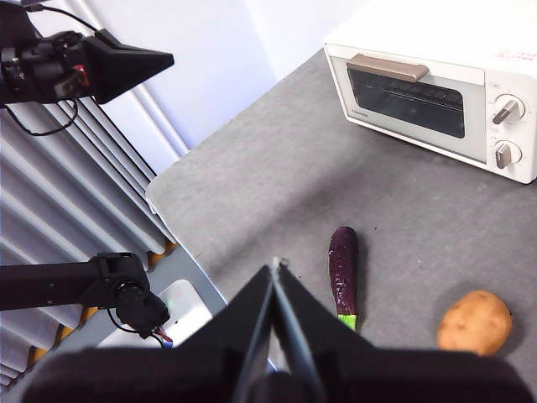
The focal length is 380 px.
Please give the horizontal and the vertical move that line up the jaws with the potato. right by 216 mm / down by 199 mm
In 3D, how far are the fingertips from the eggplant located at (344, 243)? 444 mm
